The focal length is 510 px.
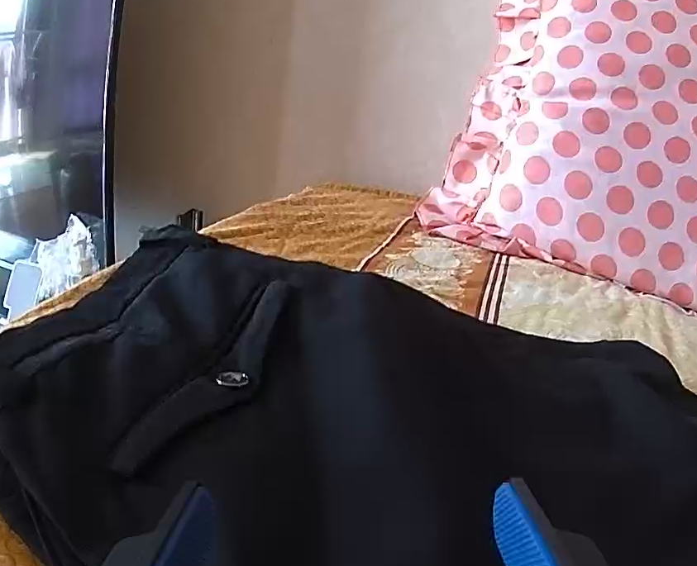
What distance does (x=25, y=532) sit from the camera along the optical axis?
133 millimetres

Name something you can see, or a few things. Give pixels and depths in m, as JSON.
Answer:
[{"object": "TV", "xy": [2, 72], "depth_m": 0.676}]

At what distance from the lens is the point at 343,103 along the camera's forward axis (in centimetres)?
67.4

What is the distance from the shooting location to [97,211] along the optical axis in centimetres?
67.5

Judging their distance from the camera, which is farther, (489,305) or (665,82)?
(665,82)

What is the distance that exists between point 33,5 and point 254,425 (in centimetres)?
81.6

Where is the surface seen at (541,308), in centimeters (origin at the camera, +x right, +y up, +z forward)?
(15.0, -1.7, 37.6)

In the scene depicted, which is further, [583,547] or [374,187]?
[374,187]

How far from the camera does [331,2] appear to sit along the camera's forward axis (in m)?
0.629

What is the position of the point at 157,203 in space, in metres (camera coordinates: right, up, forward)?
(-0.332, 0.147, 0.843)

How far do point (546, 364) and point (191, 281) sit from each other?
0.196 meters

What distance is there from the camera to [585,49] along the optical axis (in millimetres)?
453

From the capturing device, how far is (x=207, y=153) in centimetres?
77.6

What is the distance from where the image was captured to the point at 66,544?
128 millimetres

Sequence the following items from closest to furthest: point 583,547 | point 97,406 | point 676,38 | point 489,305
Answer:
1. point 583,547
2. point 97,406
3. point 489,305
4. point 676,38

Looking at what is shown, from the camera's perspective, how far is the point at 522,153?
48.9 cm

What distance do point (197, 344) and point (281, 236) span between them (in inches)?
9.04

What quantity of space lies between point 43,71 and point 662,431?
864 millimetres
